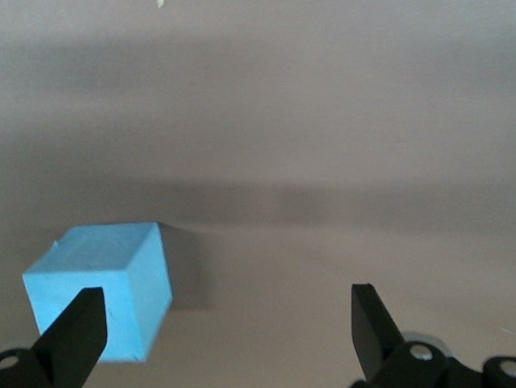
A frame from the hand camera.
(1) The gripper must shift which way to line up with the blue block, left or right?
Solution: Left
(2) How far ahead along the tool axis is the blue block from the TCP?
Solution: 7.0 cm
